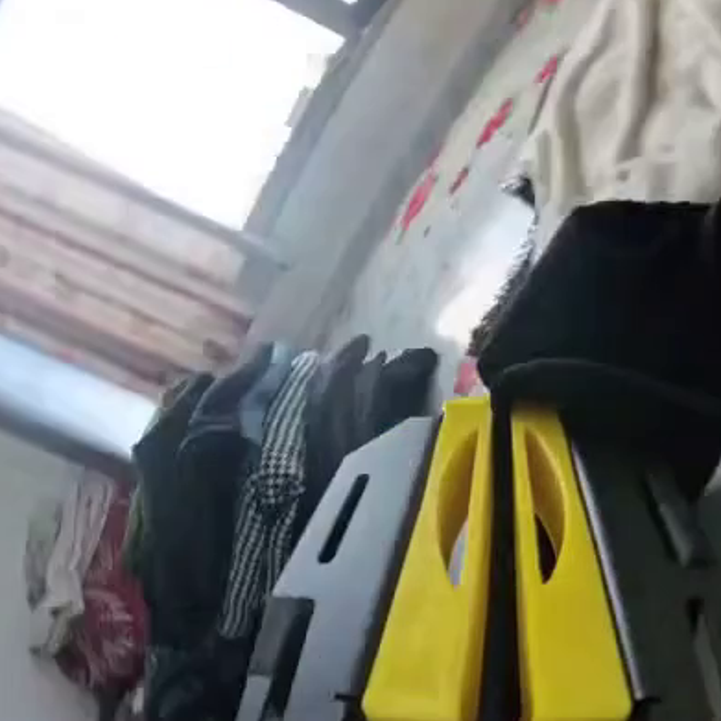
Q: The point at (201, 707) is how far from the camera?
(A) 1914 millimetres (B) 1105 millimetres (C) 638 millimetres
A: B
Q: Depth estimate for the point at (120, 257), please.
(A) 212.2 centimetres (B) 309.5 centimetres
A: A
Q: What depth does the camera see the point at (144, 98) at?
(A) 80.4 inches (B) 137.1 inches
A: A
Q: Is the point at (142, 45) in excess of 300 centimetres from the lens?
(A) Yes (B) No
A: B
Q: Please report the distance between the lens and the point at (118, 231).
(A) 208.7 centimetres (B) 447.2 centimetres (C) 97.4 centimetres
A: A
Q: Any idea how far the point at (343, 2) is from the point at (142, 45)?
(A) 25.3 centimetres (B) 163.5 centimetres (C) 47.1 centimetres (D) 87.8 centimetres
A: D
